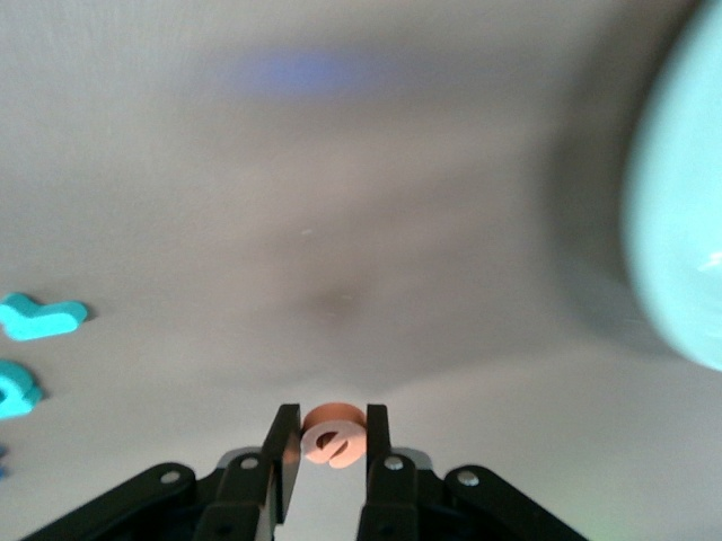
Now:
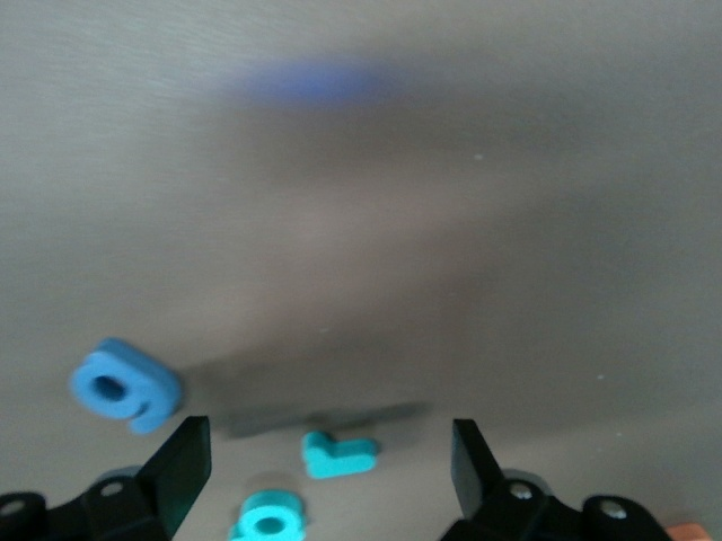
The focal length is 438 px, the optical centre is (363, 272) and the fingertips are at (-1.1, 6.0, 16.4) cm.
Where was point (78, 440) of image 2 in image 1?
out of view
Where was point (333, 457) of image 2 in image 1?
[29, 317]
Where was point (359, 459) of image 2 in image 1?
[60, 320]
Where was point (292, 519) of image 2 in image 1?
[12, 387]
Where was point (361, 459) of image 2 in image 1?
[63, 319]
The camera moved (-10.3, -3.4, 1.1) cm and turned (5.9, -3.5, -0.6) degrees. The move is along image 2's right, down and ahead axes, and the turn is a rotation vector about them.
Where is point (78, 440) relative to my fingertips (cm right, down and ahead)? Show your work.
Same point in image 1: out of view, so can't triangulate
Depth by eye: about 16.1 cm
Right of the camera: about -10.6 cm
Down from the camera: about 6.3 cm
From the fingertips = (right, down, depth) - fingertips = (-10.6, 6.3, 16.1) - (-1.1, 6.0, 16.4) = (-9.5, 0.3, -0.3) cm
Between the fingers? no
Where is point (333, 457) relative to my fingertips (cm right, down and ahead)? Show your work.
Same point in image 1: (29, 317)
Lens distortion: small
Corrected for the turn = (29, 317) rotated by (-5.9, 3.5, 0.6) degrees = (64, 357)
Shift in x = 64 - 333 = -269 px
Pixels from centre = 64 - 363 = -299 px
Depth = (focal length * move right - pixels from centre * move ahead) / shift = (438 * (-10.3) - (-299) * 1.1) / (-269) = (-4511.4 - (-328.9)) / (-269) = -4182.5 / (-269) = 15.5 cm
Right of the camera = (x - centre x) * depth / focal length = (333 - 363) * 15.5 / 438 = -1.1 cm
Down from the camera = (y - centre y) * depth / focal length = (457 - 272) * 15.5 / 438 = 6.5 cm
From the fingertips = (right, down, depth) - fingertips = (-1.1, 6.5, 15.5) - (-1.1, 6.0, 16.4) = (0.0, 0.5, -0.9) cm
Between the fingers? yes
